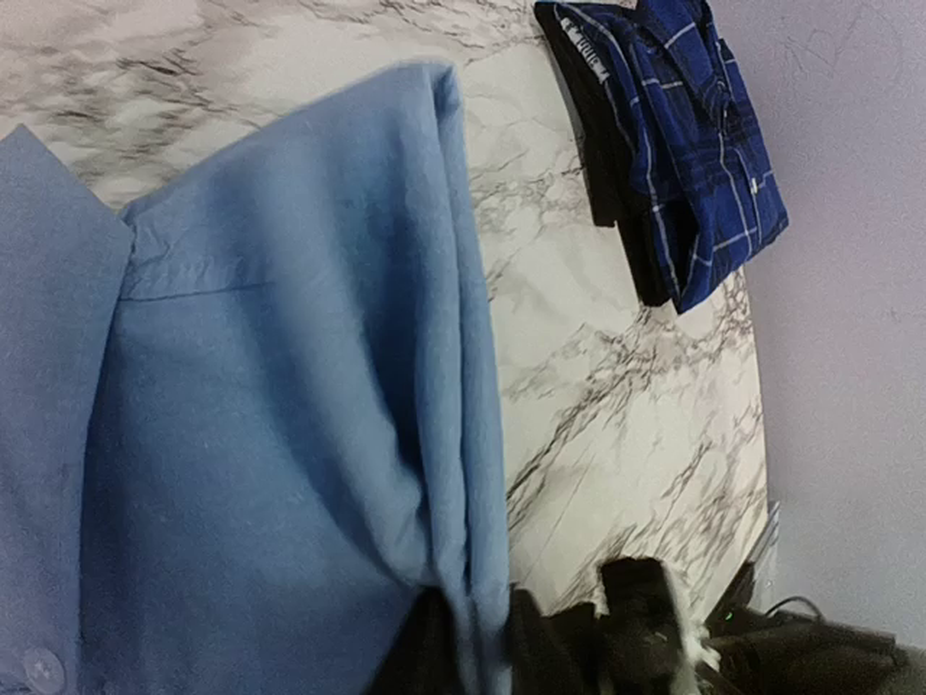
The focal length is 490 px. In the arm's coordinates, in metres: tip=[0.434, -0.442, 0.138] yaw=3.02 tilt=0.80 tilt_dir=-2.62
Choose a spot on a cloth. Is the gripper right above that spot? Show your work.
Cloth: at (252, 423)
Going straight down, the gripper lands at: (288, 491)
Gap right in the image ≈ -0.023 m
Gap up in the image ≈ 0.034 m
Image right, in the arm's axes = (cos(yaw), sin(yaw)) = (cos(3.02), sin(3.02)) = (-0.993, 0.121)
Image up, in the arm's axes = (-sin(yaw), cos(yaw)) = (-0.121, -0.993)
Move = gap right * image right + gap up * image up = -0.023 * (-0.993, 0.121) + 0.034 * (-0.121, -0.993) = (0.019, -0.037) m
Target = tip + move = (0.434, -0.442) + (0.019, -0.037) = (0.453, -0.479) m
Length of the move = sqrt(0.019^2 + (-0.037)^2) = 0.042 m
Lined up (within 0.02 m)? 0.042 >= 0.02, so no
